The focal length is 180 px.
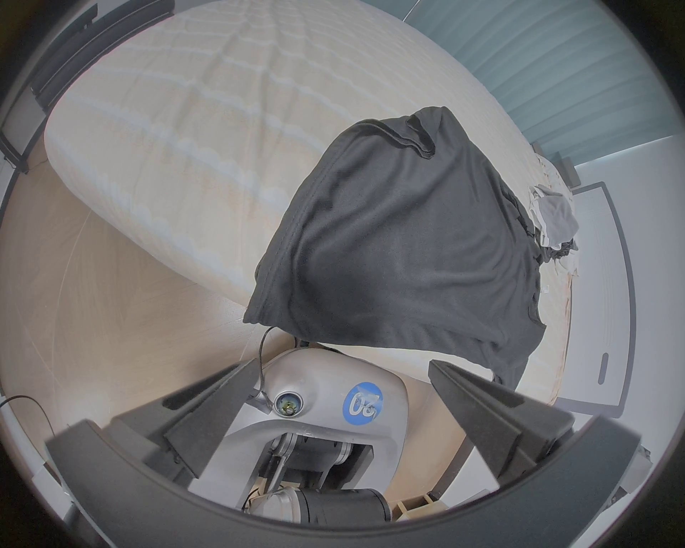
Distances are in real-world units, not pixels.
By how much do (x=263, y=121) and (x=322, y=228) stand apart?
0.133 m

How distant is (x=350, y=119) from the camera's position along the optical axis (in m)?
0.186

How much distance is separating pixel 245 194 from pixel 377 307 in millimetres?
154

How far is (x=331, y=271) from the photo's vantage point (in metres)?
0.157

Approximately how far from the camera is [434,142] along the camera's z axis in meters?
0.222

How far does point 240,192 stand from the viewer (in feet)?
0.450

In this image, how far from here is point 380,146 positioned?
19.2 cm

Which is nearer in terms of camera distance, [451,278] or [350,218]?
[350,218]

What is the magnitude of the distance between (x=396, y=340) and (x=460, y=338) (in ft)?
0.346

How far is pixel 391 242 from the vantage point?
181mm

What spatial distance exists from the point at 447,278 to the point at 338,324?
0.144 metres

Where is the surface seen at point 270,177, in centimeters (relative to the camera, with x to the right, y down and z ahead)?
(-6.3, -8.5, 14.6)

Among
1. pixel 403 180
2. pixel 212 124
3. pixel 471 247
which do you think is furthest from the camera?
pixel 471 247

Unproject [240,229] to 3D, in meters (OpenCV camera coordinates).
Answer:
(-0.082, -0.036, 0.137)

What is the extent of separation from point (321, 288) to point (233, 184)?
0.118 m

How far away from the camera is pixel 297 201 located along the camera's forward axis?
15.2 centimetres

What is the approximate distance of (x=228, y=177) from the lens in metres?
0.134

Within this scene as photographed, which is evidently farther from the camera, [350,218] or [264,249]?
[350,218]

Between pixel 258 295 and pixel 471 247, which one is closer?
pixel 258 295

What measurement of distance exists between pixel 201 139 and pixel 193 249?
4.24 inches

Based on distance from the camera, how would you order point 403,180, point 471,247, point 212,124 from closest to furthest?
point 212,124 < point 403,180 < point 471,247

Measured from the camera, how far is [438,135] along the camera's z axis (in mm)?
235

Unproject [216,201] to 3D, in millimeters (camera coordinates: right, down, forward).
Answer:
(-104, -60, 131)
